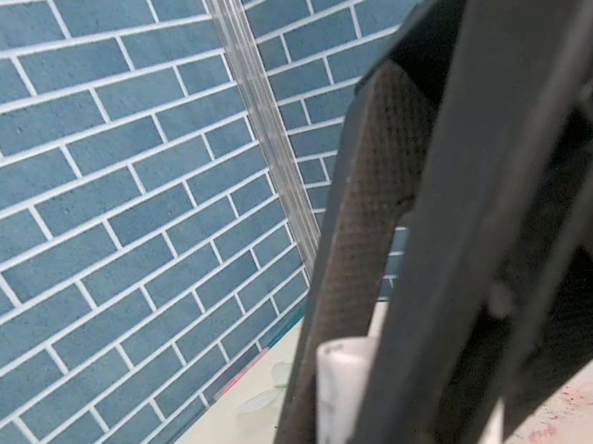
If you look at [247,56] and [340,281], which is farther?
[247,56]

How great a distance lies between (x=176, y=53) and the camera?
73.9cm

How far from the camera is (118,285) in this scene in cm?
63.2

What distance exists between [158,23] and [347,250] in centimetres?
70.8

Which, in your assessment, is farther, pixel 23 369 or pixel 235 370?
pixel 235 370

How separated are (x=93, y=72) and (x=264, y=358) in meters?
0.388

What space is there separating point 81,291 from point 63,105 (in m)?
0.189

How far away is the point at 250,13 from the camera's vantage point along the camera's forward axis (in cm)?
78.6

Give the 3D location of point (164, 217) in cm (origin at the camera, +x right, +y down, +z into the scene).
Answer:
(-16.5, 0.3, 68.8)

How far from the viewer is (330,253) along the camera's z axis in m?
0.076

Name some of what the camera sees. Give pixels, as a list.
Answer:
- white yellow-banded tube (337, 406)

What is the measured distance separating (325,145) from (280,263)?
0.192 m

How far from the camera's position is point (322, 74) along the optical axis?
74.9 cm

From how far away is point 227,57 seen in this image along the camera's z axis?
0.801 meters

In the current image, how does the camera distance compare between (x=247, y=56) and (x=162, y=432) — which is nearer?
(x=162, y=432)

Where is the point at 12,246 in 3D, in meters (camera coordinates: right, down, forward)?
(-0.280, 0.032, 0.562)

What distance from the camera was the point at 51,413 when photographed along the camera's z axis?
558 mm

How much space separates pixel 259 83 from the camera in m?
0.803
